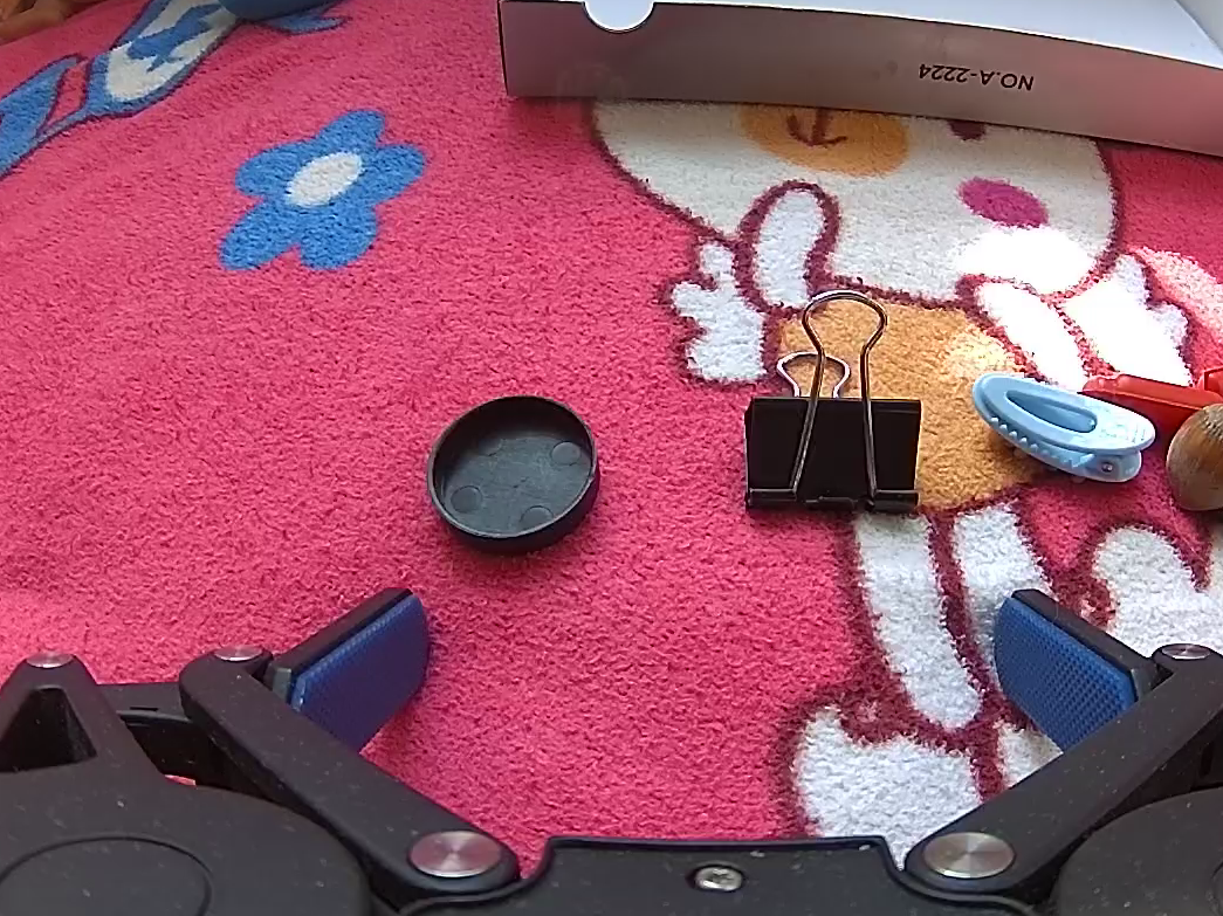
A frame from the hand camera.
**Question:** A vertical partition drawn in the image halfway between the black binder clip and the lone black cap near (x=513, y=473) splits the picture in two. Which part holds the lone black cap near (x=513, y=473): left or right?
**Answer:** left

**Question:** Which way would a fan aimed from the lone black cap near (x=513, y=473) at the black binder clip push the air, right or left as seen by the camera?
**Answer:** right

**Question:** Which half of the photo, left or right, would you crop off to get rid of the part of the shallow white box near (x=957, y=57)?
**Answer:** right

